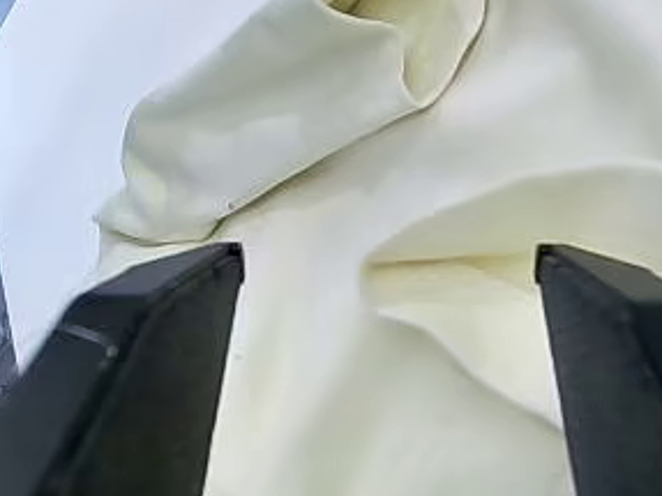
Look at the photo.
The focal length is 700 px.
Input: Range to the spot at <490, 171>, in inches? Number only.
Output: 6.9
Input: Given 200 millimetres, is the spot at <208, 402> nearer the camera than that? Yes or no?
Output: yes
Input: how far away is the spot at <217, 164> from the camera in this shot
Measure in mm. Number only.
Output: 263
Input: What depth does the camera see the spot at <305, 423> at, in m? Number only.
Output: 0.198
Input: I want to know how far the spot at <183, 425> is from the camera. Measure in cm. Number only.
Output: 8.3
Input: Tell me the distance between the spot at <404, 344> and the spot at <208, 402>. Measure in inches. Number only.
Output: 3.6
